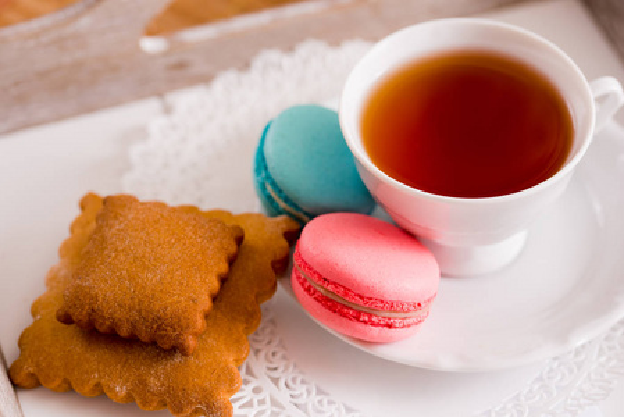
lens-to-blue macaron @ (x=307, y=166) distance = 351 millimetres
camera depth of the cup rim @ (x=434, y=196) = 311 millimetres
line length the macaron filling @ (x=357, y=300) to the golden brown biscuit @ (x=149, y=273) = 66 millimetres
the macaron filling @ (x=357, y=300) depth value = 316 millimetres
